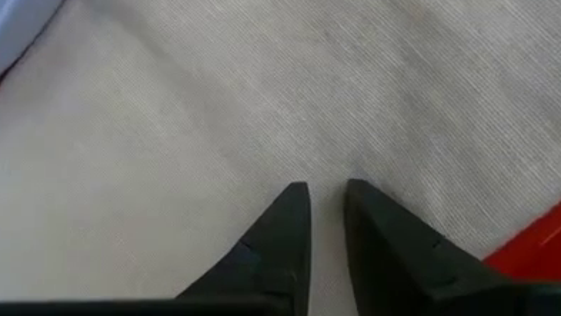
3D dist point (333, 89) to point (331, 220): 0.031m
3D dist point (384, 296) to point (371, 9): 0.060m
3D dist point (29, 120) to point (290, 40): 0.086m
